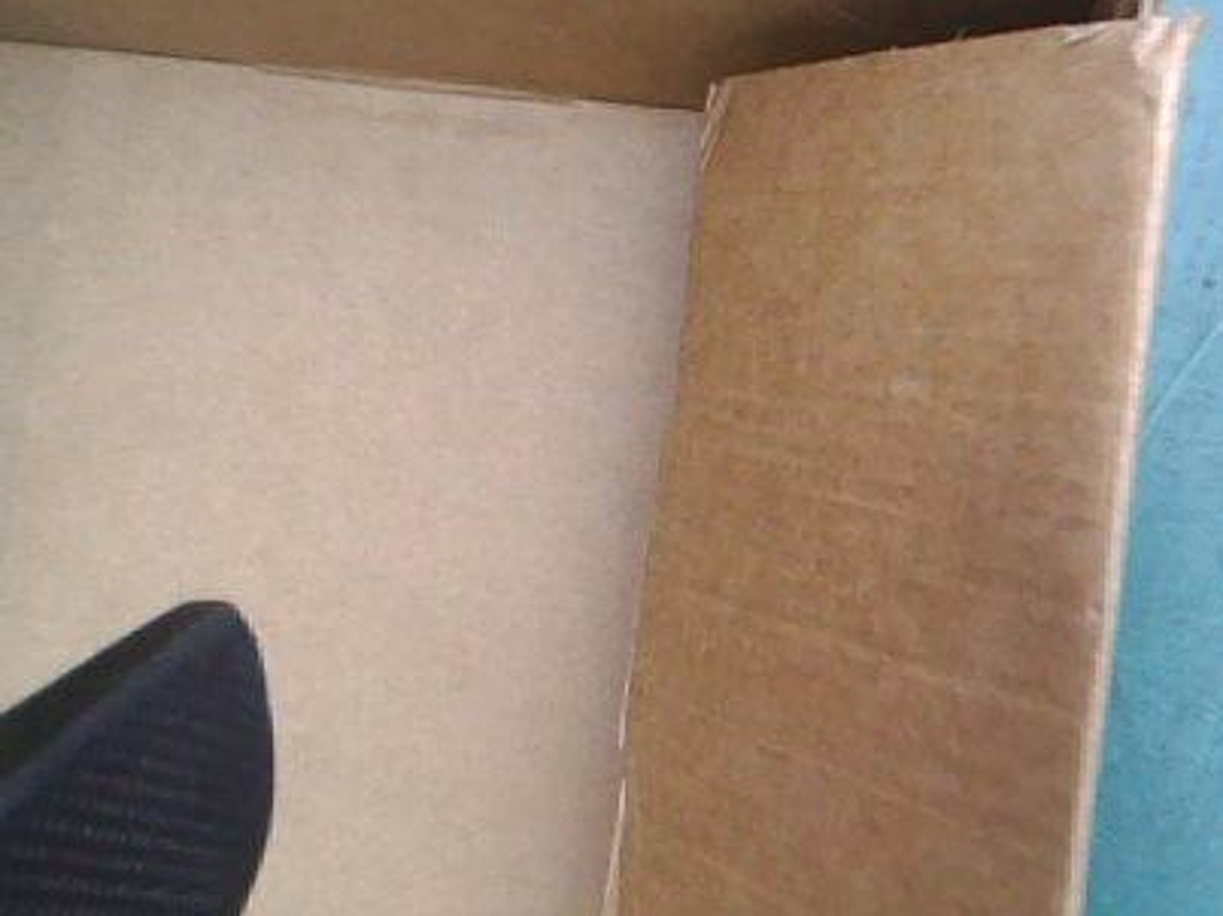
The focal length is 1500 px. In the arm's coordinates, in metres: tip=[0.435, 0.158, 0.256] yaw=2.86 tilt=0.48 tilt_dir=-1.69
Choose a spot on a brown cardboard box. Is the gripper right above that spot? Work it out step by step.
Brown cardboard box: at (572, 271)
Where the gripper would land: (897, 577)
Offset right in the picture ~ -0.063 m
Offset up in the picture ~ 0.057 m
Picture right, in the arm's axes = (cos(yaw), sin(yaw)) = (cos(2.86), sin(2.86)) = (-0.961, 0.278)
Picture up, in the arm's axes = (-sin(yaw), cos(yaw)) = (-0.278, -0.961)
Move = offset right * picture right + offset up * picture up = -0.063 * (-0.961, 0.278) + 0.057 * (-0.278, -0.961) = (0.045, -0.072) m
New position = tip + move = (0.435, 0.158) + (0.045, -0.072) = (0.480, 0.086) m
Distance to move = sqrt(0.045**2 + (-0.072)**2) = 0.085 m
Lined up (within 0.02 m)? 0.085 >= 0.02, so no
